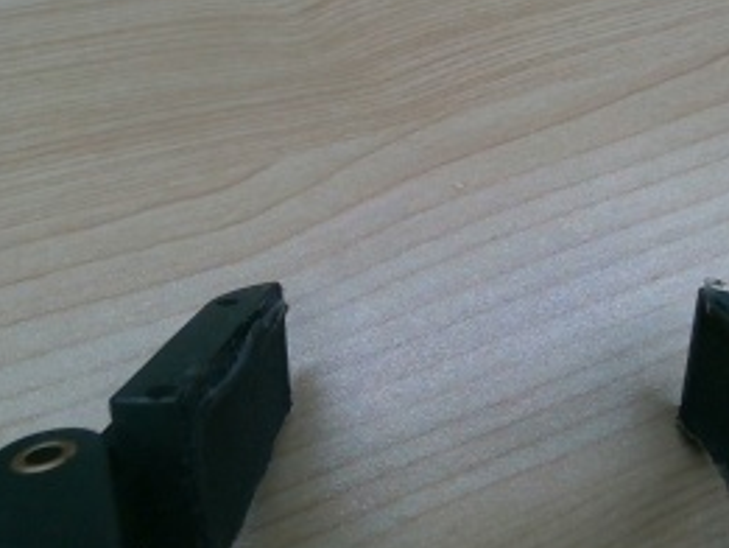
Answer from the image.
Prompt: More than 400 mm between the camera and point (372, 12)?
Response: no

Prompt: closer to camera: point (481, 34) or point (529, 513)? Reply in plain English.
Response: Point (529, 513) is nearer the lens.

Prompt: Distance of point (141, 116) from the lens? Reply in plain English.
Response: 154 mm, roughly.

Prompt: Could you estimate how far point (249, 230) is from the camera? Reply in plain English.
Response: Point (249, 230) sits about 137 mm away.

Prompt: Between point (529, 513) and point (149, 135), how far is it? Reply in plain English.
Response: I'd say 119 mm.

